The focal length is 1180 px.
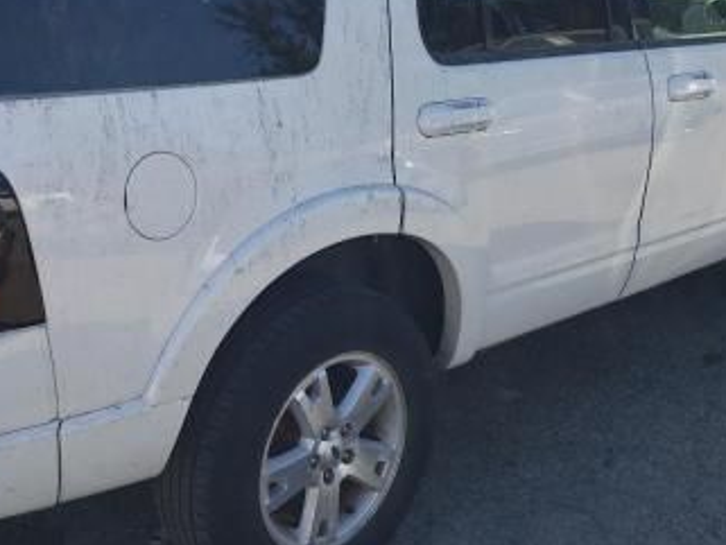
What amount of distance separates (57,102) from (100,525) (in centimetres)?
153

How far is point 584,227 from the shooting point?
3627mm

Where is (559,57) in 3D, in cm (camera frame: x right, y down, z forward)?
(56, -62, 341)

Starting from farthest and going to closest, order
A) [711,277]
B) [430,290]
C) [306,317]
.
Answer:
[711,277] → [430,290] → [306,317]

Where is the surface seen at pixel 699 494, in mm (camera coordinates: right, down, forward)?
(1025, 675, 3723)

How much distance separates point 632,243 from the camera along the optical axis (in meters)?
3.87

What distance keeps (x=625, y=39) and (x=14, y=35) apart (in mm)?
2086

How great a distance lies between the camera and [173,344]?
2.52 meters

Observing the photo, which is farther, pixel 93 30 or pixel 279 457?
pixel 279 457

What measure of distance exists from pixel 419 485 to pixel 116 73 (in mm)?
1544

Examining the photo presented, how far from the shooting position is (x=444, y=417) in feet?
13.7

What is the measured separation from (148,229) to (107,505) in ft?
4.41

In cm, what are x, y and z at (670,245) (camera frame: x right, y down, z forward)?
(104, -9, 408)

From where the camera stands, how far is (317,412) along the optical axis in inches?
115

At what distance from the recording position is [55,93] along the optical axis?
2.26 meters

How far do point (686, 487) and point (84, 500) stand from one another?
6.05 ft

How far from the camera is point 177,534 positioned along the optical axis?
2814 mm

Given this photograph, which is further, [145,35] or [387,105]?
[387,105]

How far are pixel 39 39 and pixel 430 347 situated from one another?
1580 millimetres

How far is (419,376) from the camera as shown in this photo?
3145 millimetres

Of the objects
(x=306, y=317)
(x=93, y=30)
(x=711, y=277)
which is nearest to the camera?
(x=93, y=30)

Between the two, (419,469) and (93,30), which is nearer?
(93,30)

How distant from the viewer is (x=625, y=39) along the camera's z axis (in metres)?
3.67
